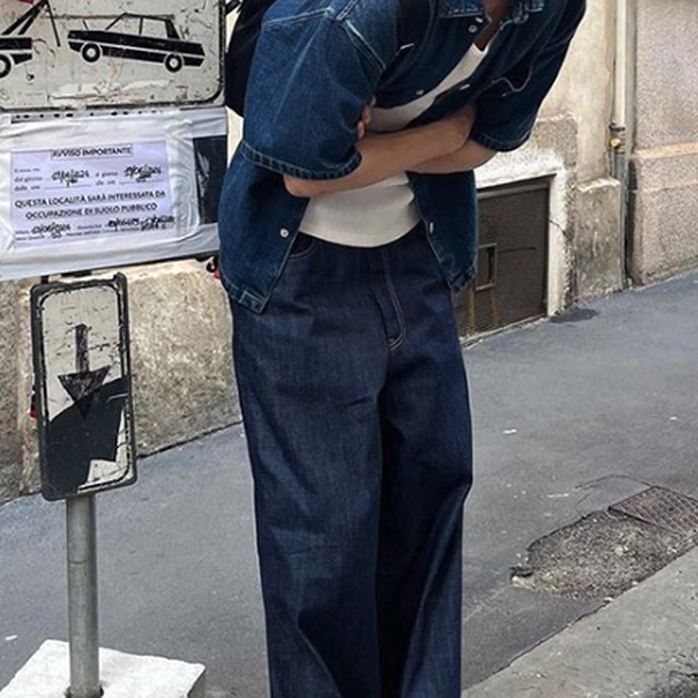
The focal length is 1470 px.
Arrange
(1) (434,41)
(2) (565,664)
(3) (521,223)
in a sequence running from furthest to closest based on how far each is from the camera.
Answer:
1. (3) (521,223)
2. (2) (565,664)
3. (1) (434,41)

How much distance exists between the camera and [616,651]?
3544 millimetres

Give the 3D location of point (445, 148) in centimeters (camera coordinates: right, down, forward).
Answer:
(17, -34, 250)

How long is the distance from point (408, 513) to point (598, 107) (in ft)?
17.9

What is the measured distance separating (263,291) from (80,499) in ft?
1.84

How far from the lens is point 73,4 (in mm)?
2519

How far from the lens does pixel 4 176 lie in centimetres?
254

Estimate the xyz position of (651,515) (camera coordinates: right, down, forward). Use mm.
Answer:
(929, 508, 4557)

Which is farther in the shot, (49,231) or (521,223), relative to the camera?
(521,223)

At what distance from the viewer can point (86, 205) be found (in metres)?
2.63

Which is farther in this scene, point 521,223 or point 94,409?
point 521,223

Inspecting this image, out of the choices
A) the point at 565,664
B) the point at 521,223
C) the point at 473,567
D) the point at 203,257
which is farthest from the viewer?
the point at 521,223

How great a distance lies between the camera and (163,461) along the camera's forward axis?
509 cm

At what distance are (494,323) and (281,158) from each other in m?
4.86

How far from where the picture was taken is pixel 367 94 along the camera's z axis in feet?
7.41

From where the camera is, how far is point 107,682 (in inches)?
113

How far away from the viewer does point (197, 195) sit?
2.75 m

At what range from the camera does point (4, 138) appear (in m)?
2.52

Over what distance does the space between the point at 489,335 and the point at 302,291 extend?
4549mm

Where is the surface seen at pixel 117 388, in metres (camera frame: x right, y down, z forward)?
(-0.43, 0.07, 2.75)

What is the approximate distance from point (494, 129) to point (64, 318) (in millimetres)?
843

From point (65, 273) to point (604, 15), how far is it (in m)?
5.69

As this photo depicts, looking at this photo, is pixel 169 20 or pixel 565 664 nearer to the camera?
pixel 169 20
